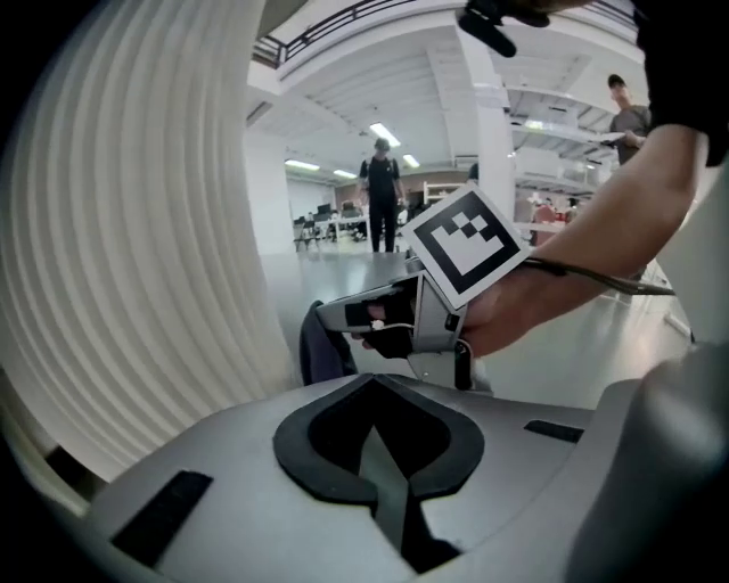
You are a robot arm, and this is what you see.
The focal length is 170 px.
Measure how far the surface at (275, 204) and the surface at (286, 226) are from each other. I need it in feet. 1.8 ft
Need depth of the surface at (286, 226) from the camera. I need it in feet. 12.0 ft
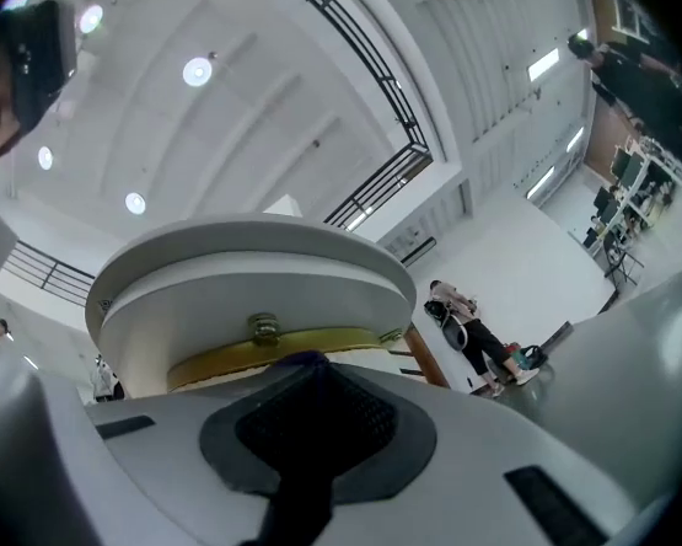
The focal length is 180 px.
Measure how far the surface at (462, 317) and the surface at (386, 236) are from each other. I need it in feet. 4.9 ft
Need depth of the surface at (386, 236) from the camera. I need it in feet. 8.4 ft
